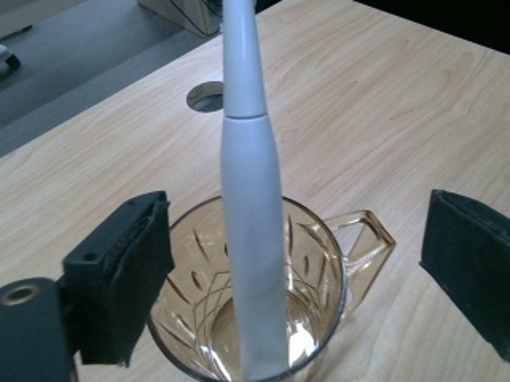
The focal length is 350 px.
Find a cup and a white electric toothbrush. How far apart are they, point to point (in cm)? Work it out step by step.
Cup: at (330, 274), depth ≈ 14.9 cm
White electric toothbrush: at (249, 155), depth ≈ 11.9 cm
Gap in the image plane ≈ 5.9 cm
Depth gap = 14.9 - 11.9 = 3.0 cm
Total distance = √(gap in the image plane² + depth gap²) = √(5.9² + 3.0²) = 6.6 cm
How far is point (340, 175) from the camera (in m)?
0.28
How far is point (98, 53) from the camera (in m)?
1.54
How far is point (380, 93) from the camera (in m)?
0.34
